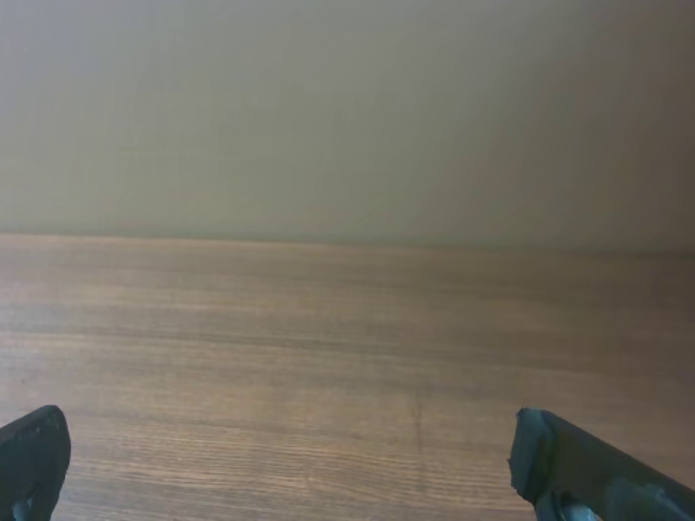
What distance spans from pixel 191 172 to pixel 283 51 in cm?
19.0

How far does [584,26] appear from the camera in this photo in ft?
1.736

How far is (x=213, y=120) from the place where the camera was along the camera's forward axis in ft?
1.850

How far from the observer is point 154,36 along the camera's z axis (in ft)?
1.705

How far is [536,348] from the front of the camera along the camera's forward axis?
44.4 cm

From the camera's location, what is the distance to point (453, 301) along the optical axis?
511 mm

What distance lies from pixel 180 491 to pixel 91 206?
46.6 centimetres

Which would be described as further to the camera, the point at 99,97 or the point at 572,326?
the point at 99,97

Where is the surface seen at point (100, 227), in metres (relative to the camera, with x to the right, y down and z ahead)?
(-0.346, -0.046, 0.625)

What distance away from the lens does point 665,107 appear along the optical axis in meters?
0.569

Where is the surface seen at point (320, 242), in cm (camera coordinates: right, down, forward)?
(-3.7, -2.4, 63.2)

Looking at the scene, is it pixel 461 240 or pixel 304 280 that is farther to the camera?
pixel 461 240

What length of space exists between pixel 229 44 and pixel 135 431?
0.425 metres

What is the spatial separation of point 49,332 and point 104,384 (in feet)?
0.357

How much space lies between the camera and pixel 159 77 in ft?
1.771

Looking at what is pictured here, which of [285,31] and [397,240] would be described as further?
[397,240]

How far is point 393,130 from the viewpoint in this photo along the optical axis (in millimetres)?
574
